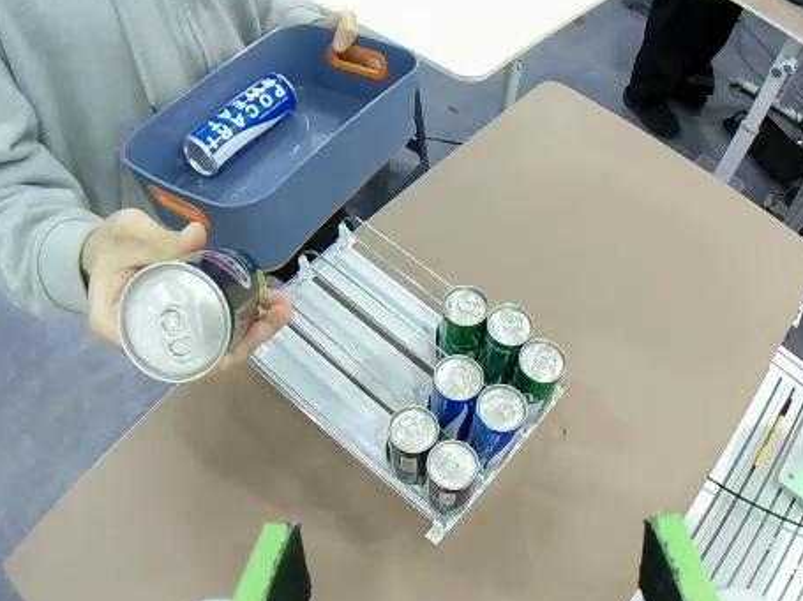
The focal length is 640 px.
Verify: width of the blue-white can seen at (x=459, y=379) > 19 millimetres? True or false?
true

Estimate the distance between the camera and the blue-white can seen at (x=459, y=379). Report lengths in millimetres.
644

